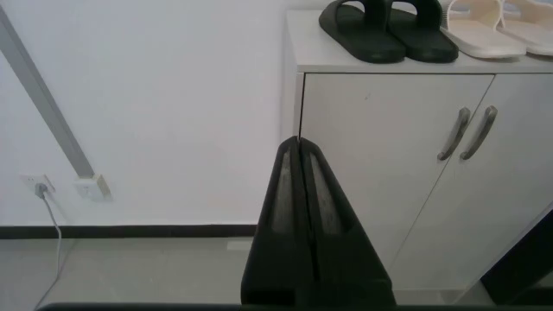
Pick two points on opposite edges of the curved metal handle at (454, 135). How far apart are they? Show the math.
Actual size ~ 7.5 cm
Edge pixels: (443, 159), (468, 109)
Apparent size = sqrt((468 - 443)**2 + (159 - 109)**2) = 56 px
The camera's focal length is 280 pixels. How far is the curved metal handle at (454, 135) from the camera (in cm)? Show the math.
Distance = focal length * actual size / apparent size = 280 * 7.5 / 56 = 37.5 cm
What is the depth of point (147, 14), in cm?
49.1
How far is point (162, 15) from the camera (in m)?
0.49
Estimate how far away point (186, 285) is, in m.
0.79
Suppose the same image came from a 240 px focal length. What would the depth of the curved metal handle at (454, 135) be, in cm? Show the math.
Distance = focal length * actual size / apparent size = 240 * 7.5 / 56 = 32.1 cm
